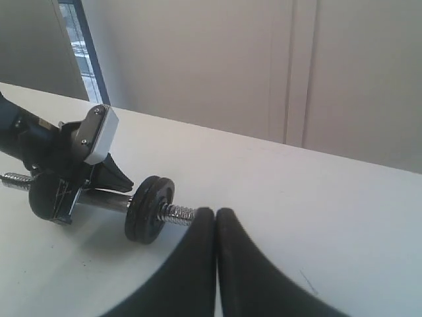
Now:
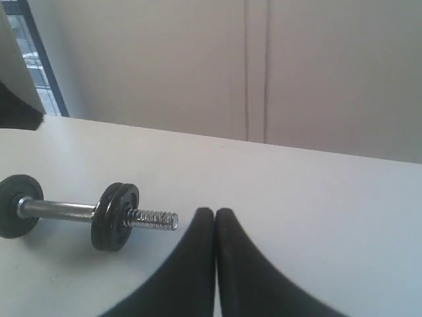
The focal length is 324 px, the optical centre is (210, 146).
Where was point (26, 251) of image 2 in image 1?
[62, 234]
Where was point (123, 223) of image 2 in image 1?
[157, 217]
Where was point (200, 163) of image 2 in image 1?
[236, 162]
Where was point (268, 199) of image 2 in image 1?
[306, 206]
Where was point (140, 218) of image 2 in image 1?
[174, 213]
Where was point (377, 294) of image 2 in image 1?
out of view
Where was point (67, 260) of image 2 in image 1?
[101, 247]
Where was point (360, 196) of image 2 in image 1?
[407, 212]
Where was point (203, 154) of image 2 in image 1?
[239, 154]
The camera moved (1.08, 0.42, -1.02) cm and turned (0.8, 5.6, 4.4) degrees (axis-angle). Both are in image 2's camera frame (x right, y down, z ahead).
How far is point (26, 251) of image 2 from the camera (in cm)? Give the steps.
In image 1: (62, 234)
Lens distortion: small
Without the rotation = (62, 234) rotated by (-0.8, -5.6, -4.4) degrees = (29, 256)
Shift in y = 256 - 251 = 5 px, too small to triangulate
Depth by eye: about 46.8 cm
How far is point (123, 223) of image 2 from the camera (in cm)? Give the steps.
In image 1: (157, 217)
Lens distortion: small
Without the rotation = (157, 217) rotated by (-0.8, -5.6, -4.4) degrees = (130, 228)
Shift in x = 130 - 123 = 7 px, too small to triangulate
Depth by eye: about 43.0 cm
